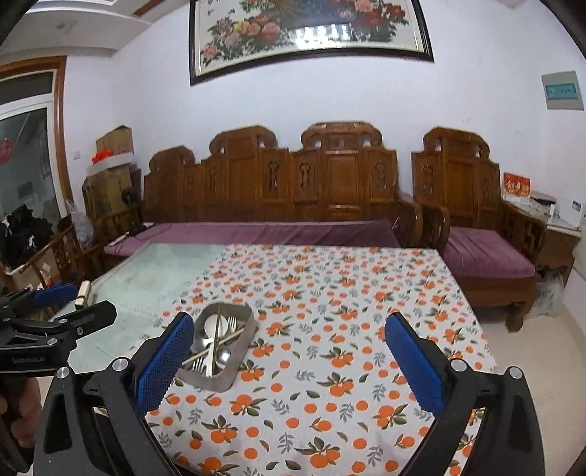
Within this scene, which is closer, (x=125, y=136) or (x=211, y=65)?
(x=211, y=65)

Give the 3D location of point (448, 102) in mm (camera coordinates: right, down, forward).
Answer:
(1039, -925, 1127)

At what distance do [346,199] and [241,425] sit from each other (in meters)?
1.36

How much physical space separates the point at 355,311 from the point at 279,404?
0.969 ft

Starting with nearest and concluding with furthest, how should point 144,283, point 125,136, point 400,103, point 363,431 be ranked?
point 363,431, point 144,283, point 400,103, point 125,136

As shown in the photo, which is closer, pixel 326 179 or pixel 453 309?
pixel 453 309

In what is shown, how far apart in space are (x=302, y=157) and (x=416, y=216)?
2.924ft

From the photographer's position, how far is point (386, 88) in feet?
4.02

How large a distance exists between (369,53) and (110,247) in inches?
90.54

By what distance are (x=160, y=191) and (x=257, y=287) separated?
1.66 metres

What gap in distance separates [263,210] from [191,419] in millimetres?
1409

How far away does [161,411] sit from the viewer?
0.973 ft

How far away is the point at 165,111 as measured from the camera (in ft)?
5.35

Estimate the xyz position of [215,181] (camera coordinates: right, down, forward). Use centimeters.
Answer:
(-58.1, -43.1, 167.7)

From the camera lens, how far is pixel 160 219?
1859mm

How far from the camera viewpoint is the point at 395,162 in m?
1.34

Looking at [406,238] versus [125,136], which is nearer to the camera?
[406,238]

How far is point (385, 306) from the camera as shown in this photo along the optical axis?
550mm

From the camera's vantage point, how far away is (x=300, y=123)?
145.4 centimetres

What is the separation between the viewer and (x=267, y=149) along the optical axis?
60.76 inches

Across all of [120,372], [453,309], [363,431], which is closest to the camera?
[120,372]

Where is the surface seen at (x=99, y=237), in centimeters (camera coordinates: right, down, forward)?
(-161.4, -3.1, 148.7)

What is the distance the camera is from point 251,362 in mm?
424
